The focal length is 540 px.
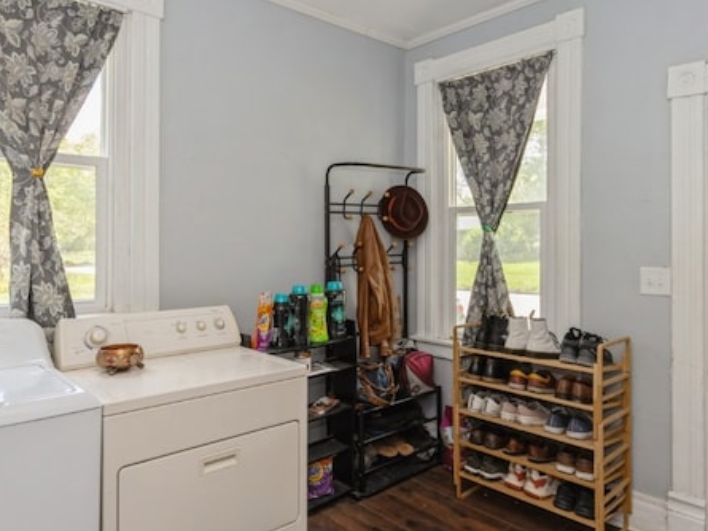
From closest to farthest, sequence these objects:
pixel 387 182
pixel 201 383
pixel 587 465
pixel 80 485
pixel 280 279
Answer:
1. pixel 80 485
2. pixel 201 383
3. pixel 587 465
4. pixel 280 279
5. pixel 387 182

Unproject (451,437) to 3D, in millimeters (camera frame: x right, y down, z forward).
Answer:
(539, 959, 3022)

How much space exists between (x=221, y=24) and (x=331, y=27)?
0.71 meters

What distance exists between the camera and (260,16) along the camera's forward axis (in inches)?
105

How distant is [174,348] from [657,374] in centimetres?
206

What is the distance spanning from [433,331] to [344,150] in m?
1.22

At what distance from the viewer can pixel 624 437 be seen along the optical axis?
242 centimetres

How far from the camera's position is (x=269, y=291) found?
2.75 m

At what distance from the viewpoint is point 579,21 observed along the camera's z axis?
254 centimetres

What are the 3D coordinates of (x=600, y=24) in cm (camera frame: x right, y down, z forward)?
(116, -113, 249)

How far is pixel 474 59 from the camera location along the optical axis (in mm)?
2988

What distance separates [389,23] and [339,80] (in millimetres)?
457

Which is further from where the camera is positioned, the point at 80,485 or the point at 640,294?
the point at 640,294

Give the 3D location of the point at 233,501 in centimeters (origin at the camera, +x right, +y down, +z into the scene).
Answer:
(-38, 74, 171)

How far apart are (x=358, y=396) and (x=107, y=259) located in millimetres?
1384

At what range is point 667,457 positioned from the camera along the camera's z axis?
7.76 ft

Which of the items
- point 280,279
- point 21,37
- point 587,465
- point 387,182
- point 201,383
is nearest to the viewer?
point 201,383

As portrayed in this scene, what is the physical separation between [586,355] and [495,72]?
1586 mm

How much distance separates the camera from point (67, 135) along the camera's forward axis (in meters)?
2.17

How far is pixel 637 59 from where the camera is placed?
239cm

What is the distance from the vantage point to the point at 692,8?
2.23 meters

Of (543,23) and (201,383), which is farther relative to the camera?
(543,23)

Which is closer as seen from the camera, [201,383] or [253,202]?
[201,383]
